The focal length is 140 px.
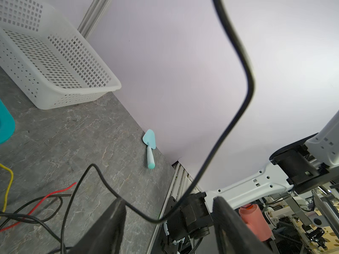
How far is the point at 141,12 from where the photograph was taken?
23.20 inches

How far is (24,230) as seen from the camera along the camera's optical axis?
0.212m

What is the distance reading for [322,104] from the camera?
54.1 centimetres

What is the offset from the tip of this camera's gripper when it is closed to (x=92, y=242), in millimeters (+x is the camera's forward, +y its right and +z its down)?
(-35, -29, -4)

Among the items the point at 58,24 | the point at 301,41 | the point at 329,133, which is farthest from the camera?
the point at 301,41

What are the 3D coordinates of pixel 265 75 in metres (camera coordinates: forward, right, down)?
(0.555, 0.367, -0.186)

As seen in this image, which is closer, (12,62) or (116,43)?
(12,62)

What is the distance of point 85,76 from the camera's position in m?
0.496

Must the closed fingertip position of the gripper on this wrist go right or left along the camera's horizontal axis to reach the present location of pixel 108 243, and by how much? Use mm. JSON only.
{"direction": "left", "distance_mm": 28}

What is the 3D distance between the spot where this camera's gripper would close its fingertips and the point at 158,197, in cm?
41.0

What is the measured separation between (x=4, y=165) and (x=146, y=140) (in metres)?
0.402

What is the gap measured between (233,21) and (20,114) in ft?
2.276

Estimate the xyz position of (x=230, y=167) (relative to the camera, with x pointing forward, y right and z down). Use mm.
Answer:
(674, 284, 174)

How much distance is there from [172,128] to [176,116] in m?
0.055

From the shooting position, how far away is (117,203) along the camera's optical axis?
3.32 inches

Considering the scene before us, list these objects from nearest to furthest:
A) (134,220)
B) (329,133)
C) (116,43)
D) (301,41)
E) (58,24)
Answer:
(329,133) < (134,220) < (58,24) < (301,41) < (116,43)

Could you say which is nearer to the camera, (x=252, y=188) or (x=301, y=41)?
(x=252, y=188)

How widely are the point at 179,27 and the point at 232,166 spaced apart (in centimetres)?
60.9

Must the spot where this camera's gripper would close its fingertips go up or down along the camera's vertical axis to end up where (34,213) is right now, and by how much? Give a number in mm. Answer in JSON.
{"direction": "down", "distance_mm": 82}

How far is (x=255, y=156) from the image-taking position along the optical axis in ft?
2.095

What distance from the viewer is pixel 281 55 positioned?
1.732ft

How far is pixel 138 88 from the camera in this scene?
67.2 centimetres

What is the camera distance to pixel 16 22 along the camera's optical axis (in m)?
0.406

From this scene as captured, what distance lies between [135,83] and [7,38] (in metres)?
0.440

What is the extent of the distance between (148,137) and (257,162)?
0.491m

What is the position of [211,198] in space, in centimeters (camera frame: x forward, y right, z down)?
(35.6, 10.3, 16.5)

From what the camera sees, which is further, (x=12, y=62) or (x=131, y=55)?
(x=131, y=55)
